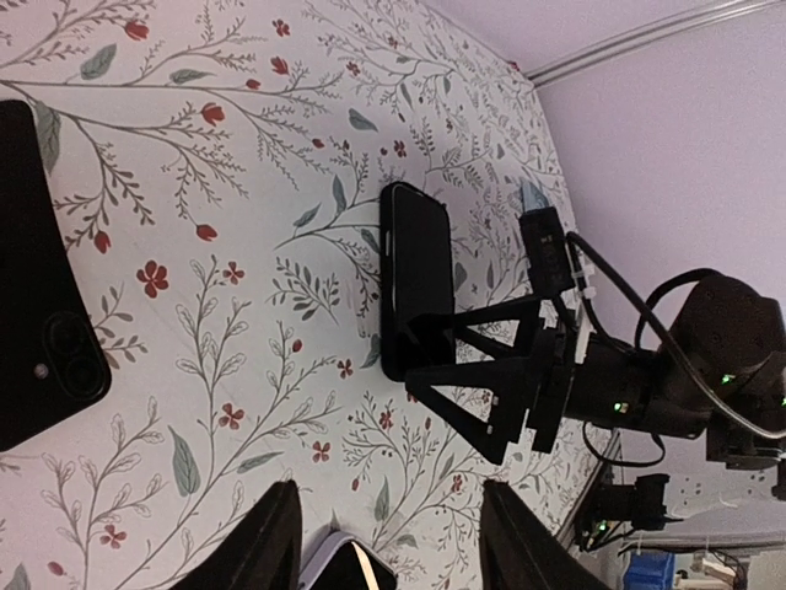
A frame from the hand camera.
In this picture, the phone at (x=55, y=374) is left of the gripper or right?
left
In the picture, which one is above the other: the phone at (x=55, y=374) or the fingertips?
the phone at (x=55, y=374)
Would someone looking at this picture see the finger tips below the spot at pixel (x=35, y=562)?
no
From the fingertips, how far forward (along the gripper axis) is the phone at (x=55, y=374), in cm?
around 4.1 cm
